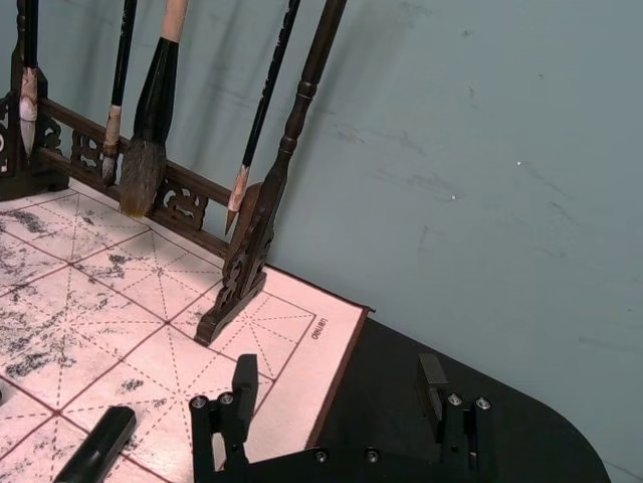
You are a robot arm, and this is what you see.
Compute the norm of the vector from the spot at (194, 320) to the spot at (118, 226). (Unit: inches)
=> 5.8
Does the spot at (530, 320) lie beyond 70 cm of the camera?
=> No.
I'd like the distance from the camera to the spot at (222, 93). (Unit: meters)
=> 0.397
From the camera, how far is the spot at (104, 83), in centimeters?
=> 43.1
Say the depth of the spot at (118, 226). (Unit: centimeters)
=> 40.0
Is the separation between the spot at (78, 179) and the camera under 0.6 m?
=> Yes.
